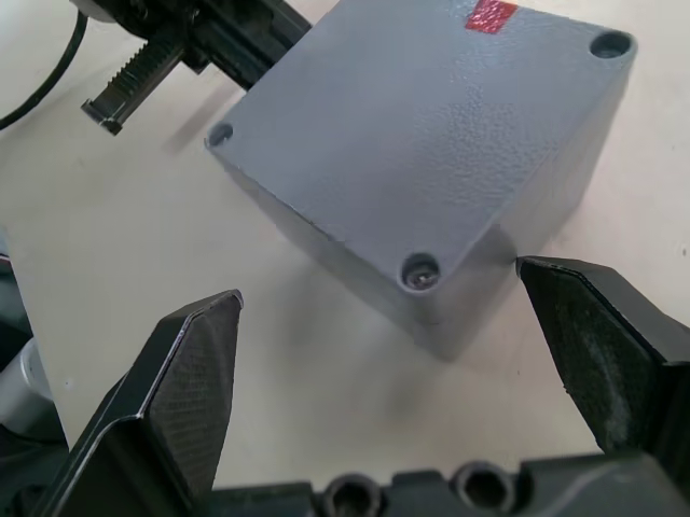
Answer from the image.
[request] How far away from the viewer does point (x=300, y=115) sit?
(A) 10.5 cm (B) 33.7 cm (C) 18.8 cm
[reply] A
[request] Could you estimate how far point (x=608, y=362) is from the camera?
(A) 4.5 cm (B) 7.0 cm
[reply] B
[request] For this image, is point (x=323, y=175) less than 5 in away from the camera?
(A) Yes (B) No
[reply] A
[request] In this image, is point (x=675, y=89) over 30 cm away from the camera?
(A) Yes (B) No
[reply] B
